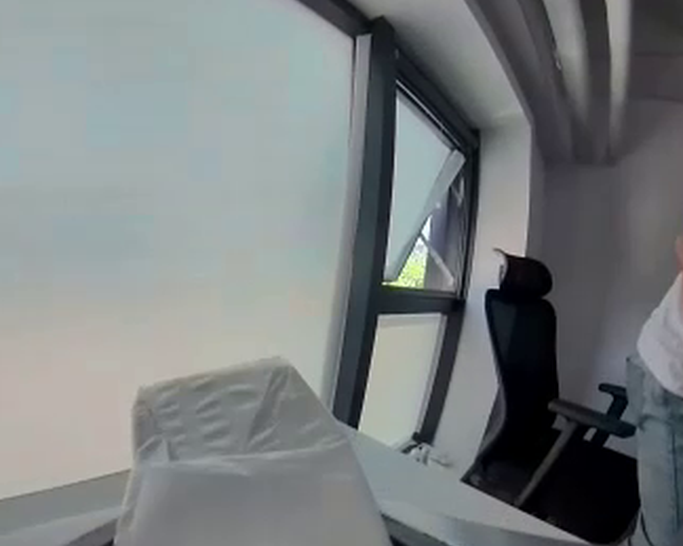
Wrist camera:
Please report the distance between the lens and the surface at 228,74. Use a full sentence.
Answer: The surface at 228,74 is at a depth of 26.0 inches.
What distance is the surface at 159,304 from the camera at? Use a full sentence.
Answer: The range from the camera to the surface at 159,304 is 21.4 inches.
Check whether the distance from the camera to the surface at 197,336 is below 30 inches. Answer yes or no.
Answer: yes
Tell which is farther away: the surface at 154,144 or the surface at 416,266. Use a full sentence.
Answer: Of the pair the surface at 154,144 and the surface at 416,266, the one farther out is the surface at 416,266.
